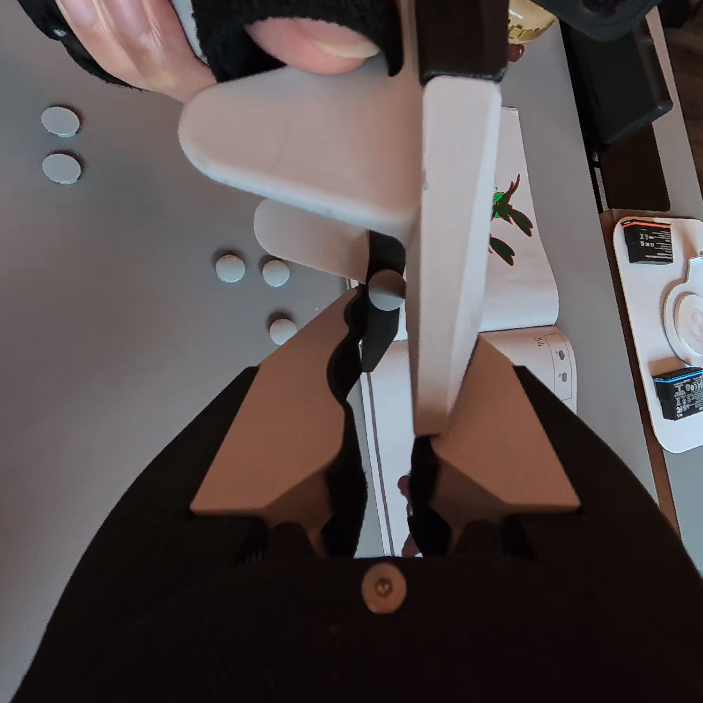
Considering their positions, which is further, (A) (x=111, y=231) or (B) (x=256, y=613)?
(A) (x=111, y=231)

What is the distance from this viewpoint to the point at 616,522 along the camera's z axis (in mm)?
59

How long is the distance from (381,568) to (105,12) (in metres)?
0.141

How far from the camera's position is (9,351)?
20.0cm

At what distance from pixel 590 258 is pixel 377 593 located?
1.184 feet

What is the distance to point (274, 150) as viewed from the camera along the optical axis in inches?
2.80

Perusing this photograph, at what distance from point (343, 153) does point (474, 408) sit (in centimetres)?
6.0

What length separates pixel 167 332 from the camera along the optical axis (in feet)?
0.719

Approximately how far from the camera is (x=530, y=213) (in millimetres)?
302

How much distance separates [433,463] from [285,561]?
3.0cm

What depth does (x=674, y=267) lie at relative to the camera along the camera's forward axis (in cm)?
34.6

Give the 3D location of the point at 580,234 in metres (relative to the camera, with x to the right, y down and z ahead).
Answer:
(0.211, -0.108, 0.317)

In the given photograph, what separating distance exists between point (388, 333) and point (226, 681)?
0.399 feet

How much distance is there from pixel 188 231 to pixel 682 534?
463 millimetres

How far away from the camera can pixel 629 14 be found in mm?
115

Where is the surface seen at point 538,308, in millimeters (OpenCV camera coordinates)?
(152, -36, 287)

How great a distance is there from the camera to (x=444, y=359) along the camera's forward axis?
0.230 ft

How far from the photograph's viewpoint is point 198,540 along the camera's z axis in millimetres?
64

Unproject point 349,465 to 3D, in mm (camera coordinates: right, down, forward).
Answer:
(0, 22, 78)
